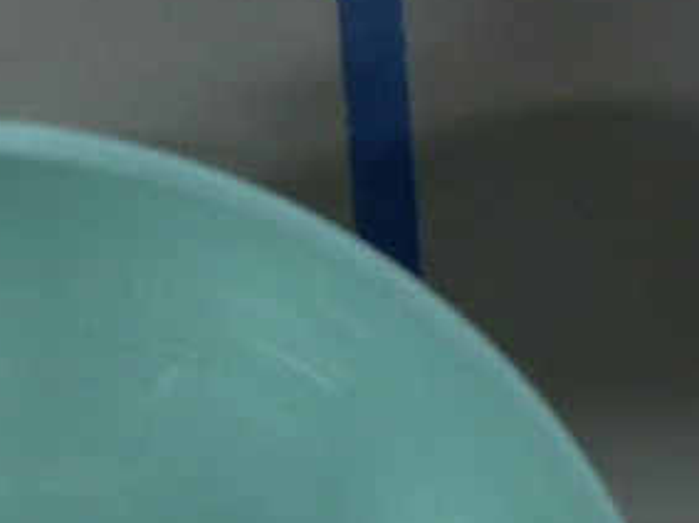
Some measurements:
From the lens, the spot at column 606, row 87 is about 17.2 cm away.
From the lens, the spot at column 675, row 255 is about 17.4 cm away.
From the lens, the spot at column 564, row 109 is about 17.3 cm away.
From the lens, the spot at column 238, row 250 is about 15.4 cm away.
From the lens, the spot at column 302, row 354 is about 16.4 cm away.
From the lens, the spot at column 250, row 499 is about 17.3 cm away.
